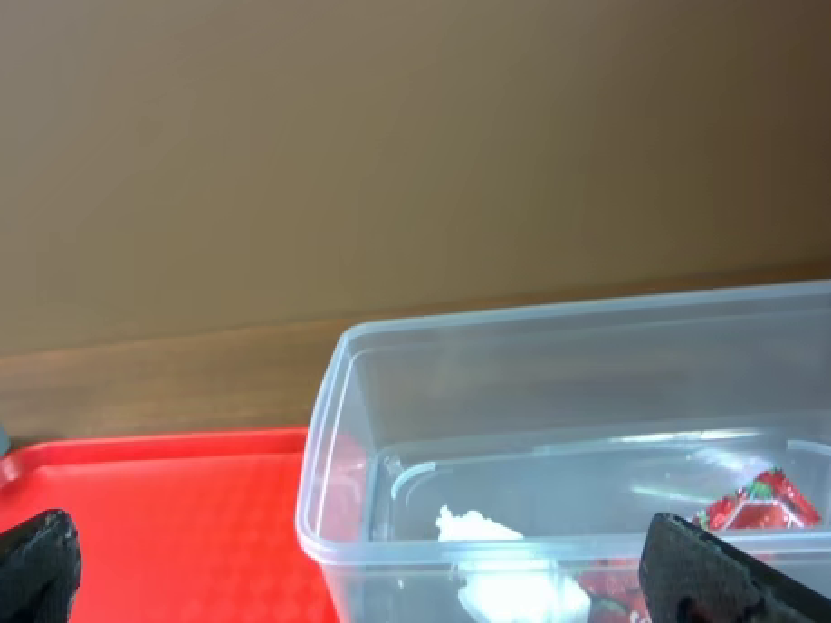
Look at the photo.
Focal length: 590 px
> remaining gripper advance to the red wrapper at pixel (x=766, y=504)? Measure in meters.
Roughly 0.159 m.
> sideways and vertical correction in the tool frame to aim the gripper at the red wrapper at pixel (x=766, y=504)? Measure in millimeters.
The gripper should go 204 mm to the right and 134 mm down.
